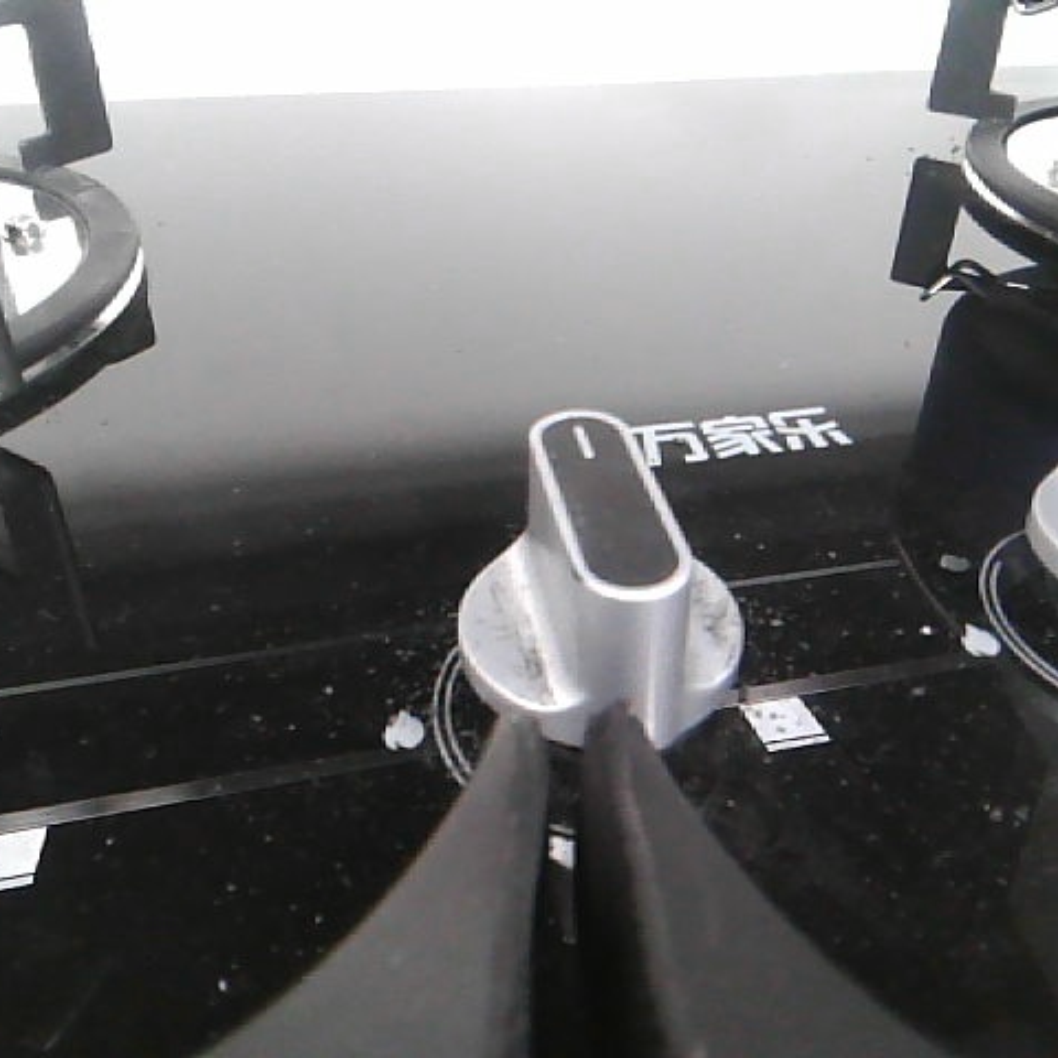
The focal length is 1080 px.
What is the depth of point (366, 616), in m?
0.189
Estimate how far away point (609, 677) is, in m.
0.138
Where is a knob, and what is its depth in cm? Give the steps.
Pixel: (598, 611)
Opposite edges: (558, 739), (658, 487)
Apparent size = √((658 - 558)² + (739 - 487)²) = 271 px
Physical size ≈ 3.6 cm
Depth = focal length × physical size / apparent size = 1080 × 3.6 / 271 = 14.3 cm
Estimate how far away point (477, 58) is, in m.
0.532
